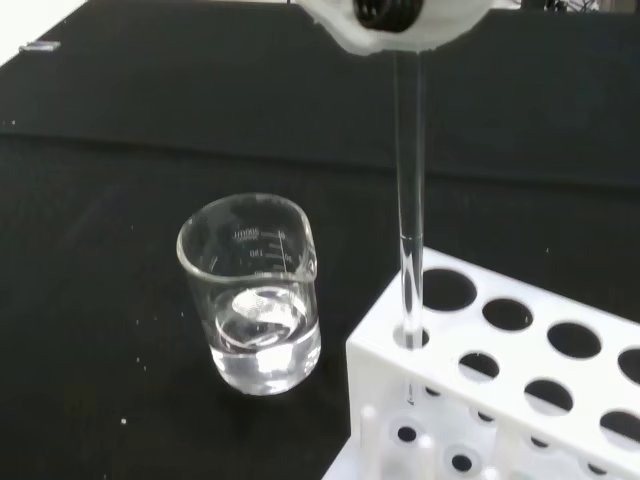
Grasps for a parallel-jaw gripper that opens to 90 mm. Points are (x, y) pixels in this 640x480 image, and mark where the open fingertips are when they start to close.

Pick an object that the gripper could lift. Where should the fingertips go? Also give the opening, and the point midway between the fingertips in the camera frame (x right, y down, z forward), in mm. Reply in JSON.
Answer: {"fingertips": [[173, 305], [323, 245]], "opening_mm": 87, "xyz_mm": [-38, 18, 326]}

